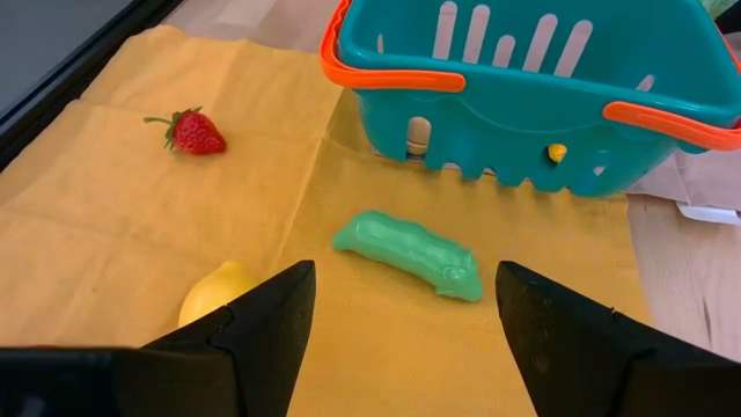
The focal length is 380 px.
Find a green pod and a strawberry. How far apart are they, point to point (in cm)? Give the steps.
Green pod: pixel (408, 251), depth ≈ 20.8 cm
Strawberry: pixel (191, 131), depth ≈ 25.9 cm
Difference in the image plane ≈ 16.5 cm
Depth difference = 25.9 - 20.8 = 5.1 cm
Total distance = sqrt(difference in the image plane^2 + depth difference^2) = sqrt(16.5^2 + 5.1^2) = 17.3 cm
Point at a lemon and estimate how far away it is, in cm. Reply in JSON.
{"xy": [220, 289], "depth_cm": 17.7}
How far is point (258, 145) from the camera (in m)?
0.278
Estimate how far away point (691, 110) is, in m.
0.164
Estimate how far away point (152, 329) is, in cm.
20.2
